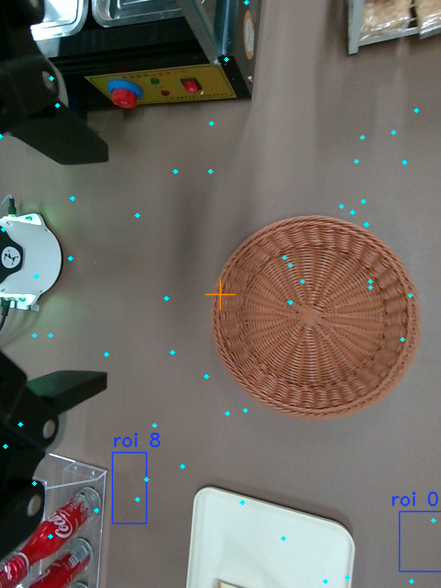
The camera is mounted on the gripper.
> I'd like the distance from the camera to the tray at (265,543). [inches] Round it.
23 in.
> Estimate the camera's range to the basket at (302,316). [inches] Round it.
22 in.
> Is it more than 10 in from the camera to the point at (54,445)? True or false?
True.
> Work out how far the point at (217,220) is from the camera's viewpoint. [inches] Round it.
24 in.
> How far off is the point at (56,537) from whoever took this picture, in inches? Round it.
23 in.
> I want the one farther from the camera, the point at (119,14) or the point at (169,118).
The point at (169,118).
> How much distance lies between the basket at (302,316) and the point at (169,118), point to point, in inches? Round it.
17 in.
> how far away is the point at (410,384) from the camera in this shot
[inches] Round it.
21 in.
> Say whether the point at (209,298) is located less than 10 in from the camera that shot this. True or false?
False.
